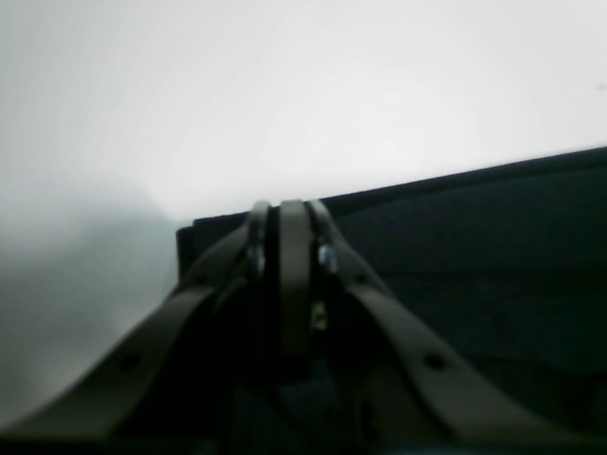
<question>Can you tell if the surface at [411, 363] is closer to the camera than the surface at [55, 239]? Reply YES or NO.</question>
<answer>YES</answer>
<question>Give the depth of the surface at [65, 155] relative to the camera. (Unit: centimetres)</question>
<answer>20.9</answer>
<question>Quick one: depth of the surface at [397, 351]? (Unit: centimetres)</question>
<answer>6.5</answer>
